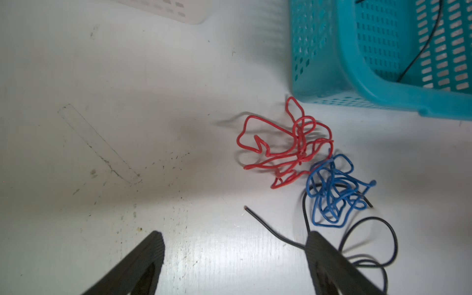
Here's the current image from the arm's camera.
The approach depth from the fingertips to the white basket at (189, 11) is about 6.1 in.
In the tool frame, the up-or-down offset from the tool line to the teal basket at (356, 44) is 3.7 in up.
The alignment correction needed for the white basket at (189, 11) in the gripper's own frame is 1.9 in left and 5.1 in up.
The image puts the teal basket at (356, 44) at a depth of 3.5 in.
Measured against the claw, the teal basket at (356, 44) lies right.
